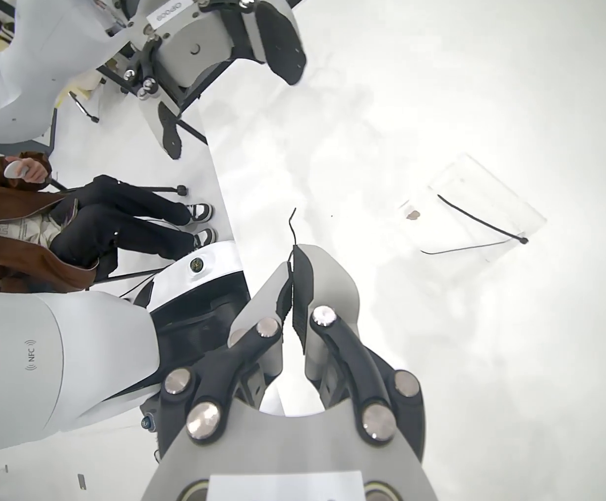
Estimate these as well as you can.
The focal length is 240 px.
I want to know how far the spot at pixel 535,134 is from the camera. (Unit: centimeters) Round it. The estimated depth of the spot at pixel 535,134 from the camera is 23 cm.
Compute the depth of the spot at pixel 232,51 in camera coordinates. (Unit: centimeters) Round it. Seen from the camera, the spot at pixel 232,51 lies at a depth of 18 cm.
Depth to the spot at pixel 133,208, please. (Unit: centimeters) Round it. By my estimate, the spot at pixel 133,208 is 87 cm from the camera.
